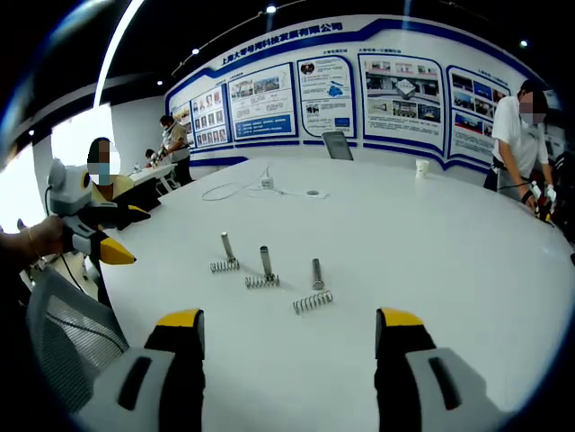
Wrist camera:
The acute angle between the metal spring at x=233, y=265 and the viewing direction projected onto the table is 89 degrees.
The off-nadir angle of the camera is 63 degrees.
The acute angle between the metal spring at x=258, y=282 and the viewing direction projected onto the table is 86 degrees.
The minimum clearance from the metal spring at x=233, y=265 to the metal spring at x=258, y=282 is 0.042m.
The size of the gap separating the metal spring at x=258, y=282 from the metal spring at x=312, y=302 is 0.048m.
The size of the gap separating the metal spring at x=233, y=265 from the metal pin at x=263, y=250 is 0.058m.
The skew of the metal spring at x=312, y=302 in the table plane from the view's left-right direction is 18 degrees.
